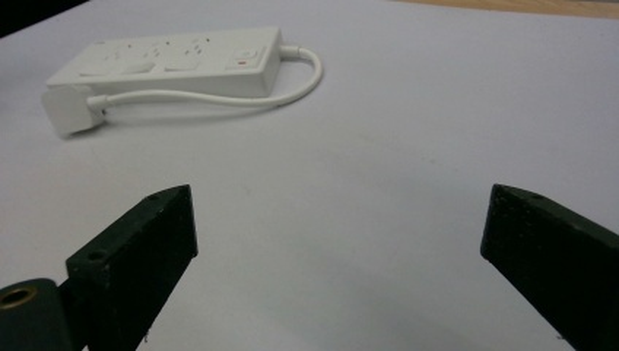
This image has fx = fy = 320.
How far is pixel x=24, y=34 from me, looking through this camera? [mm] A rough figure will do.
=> 467 mm
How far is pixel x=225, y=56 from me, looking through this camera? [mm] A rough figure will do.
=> 281 mm
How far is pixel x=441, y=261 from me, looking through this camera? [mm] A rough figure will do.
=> 157 mm
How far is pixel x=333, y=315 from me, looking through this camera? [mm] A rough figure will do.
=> 146 mm
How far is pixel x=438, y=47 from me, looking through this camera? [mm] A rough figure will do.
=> 295 mm
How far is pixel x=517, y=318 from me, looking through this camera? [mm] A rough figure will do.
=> 136 mm
